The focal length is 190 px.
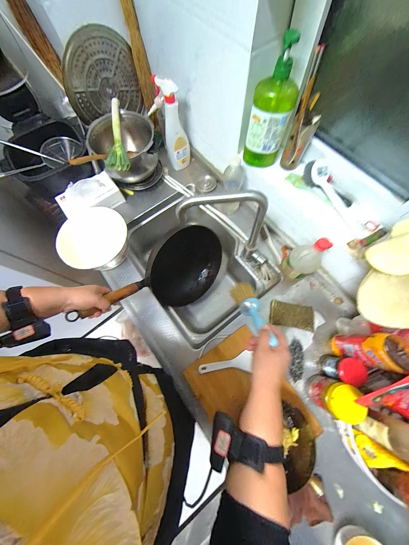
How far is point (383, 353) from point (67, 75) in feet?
3.702

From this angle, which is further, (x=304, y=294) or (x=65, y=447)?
(x=304, y=294)

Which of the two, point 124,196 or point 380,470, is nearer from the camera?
point 380,470

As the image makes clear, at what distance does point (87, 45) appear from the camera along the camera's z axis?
22.70 inches

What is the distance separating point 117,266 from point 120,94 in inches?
26.66

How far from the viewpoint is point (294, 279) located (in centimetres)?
63.6

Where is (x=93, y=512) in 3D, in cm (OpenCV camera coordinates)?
(-7.9, 17.1, 13.7)

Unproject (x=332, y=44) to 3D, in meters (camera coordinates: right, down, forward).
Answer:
(0.277, -0.493, 0.418)

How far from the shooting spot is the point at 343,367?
1.623ft

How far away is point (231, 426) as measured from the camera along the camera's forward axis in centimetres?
31.8

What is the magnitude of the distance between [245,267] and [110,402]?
57.8 cm

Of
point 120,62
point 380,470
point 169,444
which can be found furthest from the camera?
point 120,62

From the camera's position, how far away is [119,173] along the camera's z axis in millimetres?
690

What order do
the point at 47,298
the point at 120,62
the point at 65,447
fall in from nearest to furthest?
the point at 65,447 → the point at 47,298 → the point at 120,62

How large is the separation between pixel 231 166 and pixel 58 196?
0.618m

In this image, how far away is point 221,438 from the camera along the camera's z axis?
30.1 centimetres

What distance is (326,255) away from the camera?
57.8 cm

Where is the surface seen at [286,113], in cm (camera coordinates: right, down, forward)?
(20.1, -39.0, 47.5)

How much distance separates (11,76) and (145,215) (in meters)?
0.565

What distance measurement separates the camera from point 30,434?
0.149 m

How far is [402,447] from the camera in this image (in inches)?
15.11

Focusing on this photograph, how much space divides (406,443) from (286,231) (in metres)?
0.567

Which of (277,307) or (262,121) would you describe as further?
(277,307)
